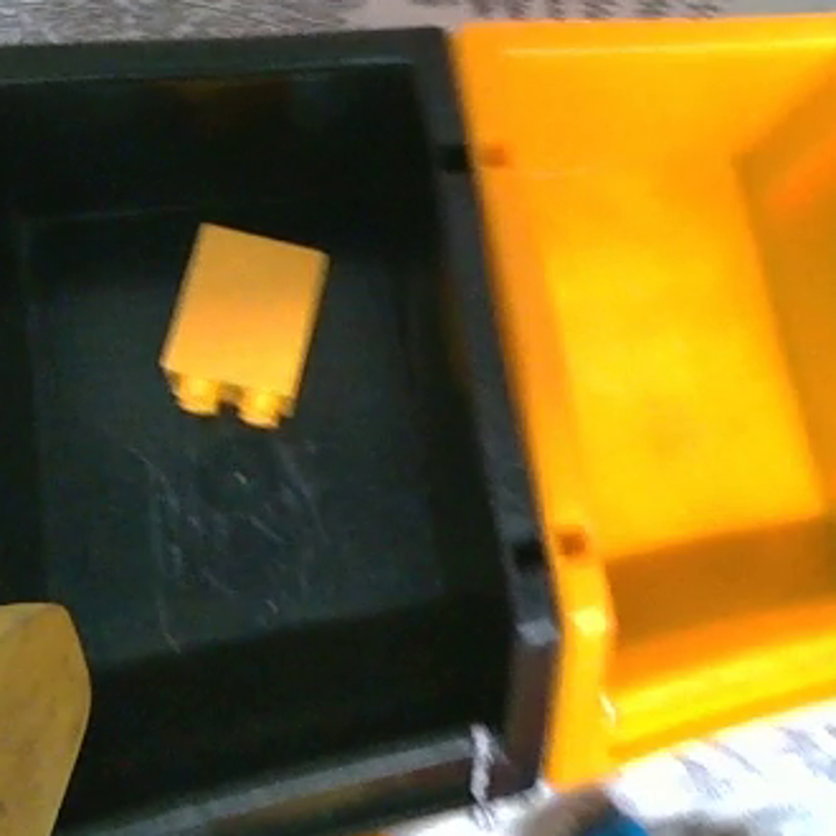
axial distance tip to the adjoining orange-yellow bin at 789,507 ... 17.3 cm
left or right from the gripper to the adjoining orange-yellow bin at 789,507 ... right
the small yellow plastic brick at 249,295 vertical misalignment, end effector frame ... down 3.9 cm
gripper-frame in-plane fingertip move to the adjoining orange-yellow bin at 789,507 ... right 7.0 cm, down 12.3 cm
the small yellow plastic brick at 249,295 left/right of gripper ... left
